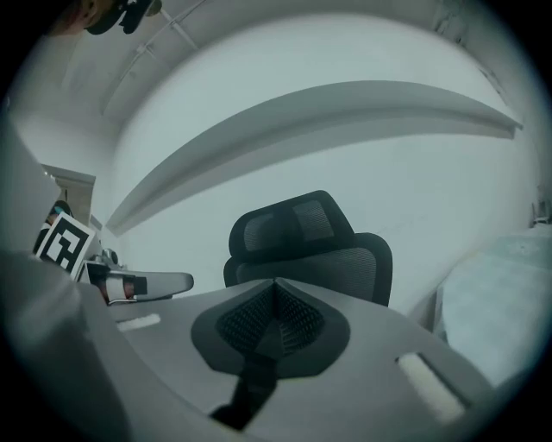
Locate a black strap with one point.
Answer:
[248, 385]

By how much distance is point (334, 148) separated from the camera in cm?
46.7

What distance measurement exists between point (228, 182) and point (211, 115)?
0.298 m

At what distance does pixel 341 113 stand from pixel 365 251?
584mm

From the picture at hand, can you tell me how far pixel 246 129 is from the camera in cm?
48.3

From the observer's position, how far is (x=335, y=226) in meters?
0.326

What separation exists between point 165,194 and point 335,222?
1010 millimetres

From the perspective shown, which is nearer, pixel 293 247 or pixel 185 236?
pixel 293 247

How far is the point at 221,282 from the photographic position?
551 mm

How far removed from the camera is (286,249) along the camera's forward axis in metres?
0.406

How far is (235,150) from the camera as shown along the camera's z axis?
582mm

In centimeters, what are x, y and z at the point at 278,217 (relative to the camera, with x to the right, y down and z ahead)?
(0.5, -0.3, 43.0)

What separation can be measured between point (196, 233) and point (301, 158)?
2.039 ft

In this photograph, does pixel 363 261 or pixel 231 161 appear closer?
pixel 363 261

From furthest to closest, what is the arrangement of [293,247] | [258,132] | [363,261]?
[258,132]
[293,247]
[363,261]

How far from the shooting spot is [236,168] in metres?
0.574

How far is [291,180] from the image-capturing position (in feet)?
1.648

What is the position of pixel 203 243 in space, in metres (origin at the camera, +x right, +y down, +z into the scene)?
(-0.367, 0.126, 0.595)
